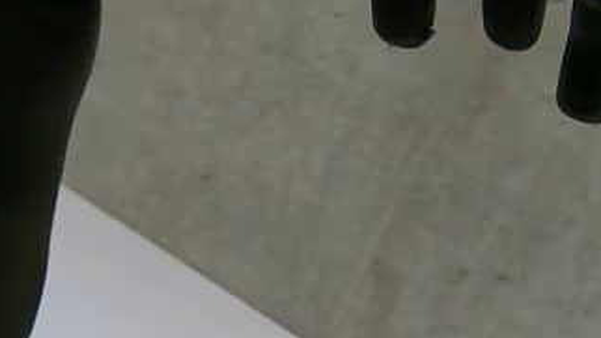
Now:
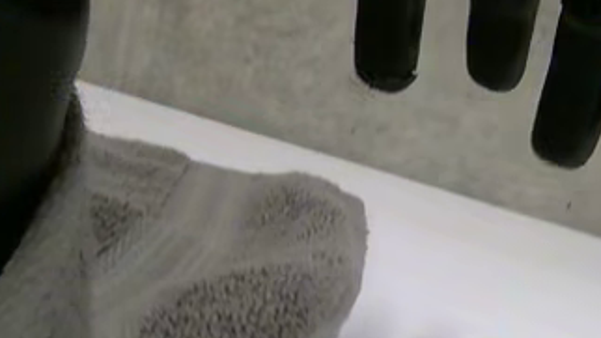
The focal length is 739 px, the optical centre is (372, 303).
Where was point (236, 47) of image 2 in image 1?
out of view
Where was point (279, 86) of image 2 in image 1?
out of view
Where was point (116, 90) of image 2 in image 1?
out of view
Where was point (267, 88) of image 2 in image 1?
out of view
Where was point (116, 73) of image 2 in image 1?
out of view
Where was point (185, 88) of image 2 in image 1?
out of view
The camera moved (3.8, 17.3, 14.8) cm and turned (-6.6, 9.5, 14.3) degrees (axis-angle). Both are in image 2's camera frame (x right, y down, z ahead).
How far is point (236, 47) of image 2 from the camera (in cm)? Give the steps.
Match in image 1: out of view, so can't triangulate
Depth ≈ 60.6 cm
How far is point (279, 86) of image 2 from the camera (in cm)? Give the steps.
Match in image 1: out of view, so can't triangulate
Depth ≈ 61.0 cm
